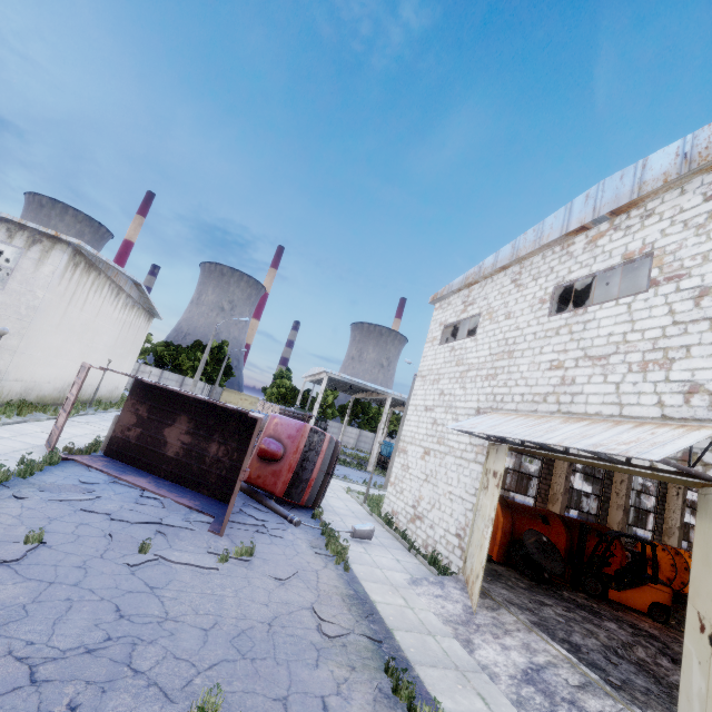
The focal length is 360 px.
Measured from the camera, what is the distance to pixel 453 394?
47.1 ft

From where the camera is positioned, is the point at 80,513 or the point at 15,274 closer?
the point at 80,513

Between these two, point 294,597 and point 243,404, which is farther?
point 243,404

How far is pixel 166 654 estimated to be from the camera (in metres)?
4.80

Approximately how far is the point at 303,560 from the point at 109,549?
439 cm

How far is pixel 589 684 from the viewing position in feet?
21.5

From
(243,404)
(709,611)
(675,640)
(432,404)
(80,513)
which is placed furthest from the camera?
(243,404)

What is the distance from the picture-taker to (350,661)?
5.79 m

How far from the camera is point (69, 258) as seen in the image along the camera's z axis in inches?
663

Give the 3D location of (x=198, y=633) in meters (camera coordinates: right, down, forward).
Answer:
(-2.38, 4.20, 5.39)

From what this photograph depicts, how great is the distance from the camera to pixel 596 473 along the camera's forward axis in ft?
192

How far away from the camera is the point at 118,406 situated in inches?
1012

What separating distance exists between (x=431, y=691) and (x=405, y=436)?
1154 centimetres

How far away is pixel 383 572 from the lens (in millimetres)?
10023

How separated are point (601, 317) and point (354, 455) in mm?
41960

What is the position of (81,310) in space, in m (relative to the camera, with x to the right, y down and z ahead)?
(-15.06, -2.47, 19.55)

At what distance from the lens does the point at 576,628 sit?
29.2 ft

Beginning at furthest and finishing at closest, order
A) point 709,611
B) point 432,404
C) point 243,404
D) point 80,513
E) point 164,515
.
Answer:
point 243,404 → point 432,404 → point 164,515 → point 80,513 → point 709,611

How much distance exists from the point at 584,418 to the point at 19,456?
51.2 feet

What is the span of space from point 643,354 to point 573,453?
106 inches

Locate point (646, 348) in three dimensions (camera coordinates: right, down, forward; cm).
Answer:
(634, -16, 776)

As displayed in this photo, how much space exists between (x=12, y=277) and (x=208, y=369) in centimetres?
3597
